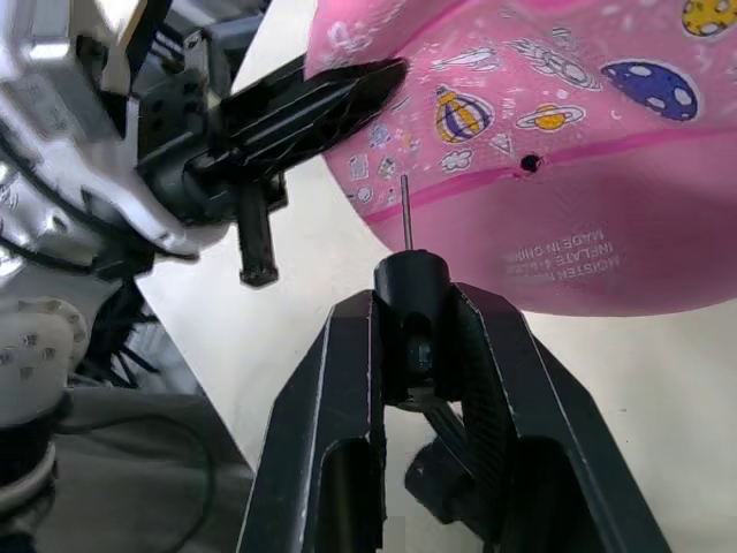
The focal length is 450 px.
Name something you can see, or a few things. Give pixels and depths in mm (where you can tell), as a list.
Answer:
- black fitting (413,280): 93 mm
- needle (407,211)

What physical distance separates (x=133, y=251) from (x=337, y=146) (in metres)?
0.099

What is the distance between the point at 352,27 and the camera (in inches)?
5.86

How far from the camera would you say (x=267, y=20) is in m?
0.584

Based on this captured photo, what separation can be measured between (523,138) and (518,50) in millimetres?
26

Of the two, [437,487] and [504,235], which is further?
[437,487]

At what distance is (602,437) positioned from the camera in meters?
0.061

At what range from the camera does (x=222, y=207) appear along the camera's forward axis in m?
0.180

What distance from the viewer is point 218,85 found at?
181mm

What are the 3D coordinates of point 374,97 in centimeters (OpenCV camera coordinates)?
(0.2, -6.3, 16.4)

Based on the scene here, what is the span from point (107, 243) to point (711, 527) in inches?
10.07

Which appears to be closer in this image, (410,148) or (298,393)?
(298,393)

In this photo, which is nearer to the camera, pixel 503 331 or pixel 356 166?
pixel 503 331

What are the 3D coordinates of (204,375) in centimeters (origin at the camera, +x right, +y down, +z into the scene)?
(-15.0, 9.4, 41.3)

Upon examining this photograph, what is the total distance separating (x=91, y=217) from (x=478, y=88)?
154mm

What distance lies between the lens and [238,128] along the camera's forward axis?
0.571 ft

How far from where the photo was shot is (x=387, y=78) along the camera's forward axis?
15.9 cm

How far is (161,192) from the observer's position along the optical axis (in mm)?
175
